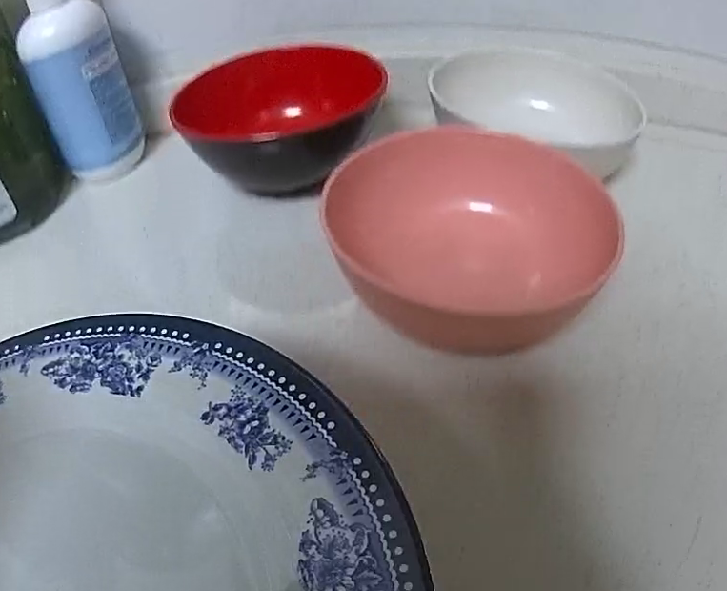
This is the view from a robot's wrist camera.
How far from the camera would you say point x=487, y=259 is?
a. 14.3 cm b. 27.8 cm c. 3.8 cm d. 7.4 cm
b
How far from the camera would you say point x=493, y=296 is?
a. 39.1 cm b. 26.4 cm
b
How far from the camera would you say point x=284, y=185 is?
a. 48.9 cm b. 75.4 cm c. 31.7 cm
c
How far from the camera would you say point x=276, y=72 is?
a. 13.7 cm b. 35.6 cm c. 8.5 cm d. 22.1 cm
b
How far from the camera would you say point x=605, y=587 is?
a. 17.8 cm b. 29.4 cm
a
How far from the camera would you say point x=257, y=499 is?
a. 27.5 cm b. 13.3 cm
b
